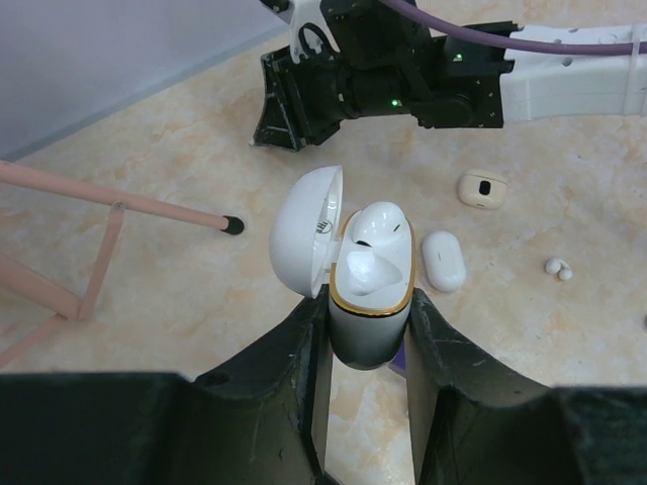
Input: Verify: width of the earbud at 382,222 > 3 cm? Return a boolean.
Output: False
Input: In this picture, how far from the camera is the white charging case at 316,257? Roughly is fine.
Output: The distance between the camera and the white charging case at 316,257 comes out to 11 cm.
Input: Any idea how far the earbud at 382,222 is from the white charging case at 316,257? Roughly is fine.
Output: The straight-line distance between the earbud at 382,222 and the white charging case at 316,257 is 2 cm.
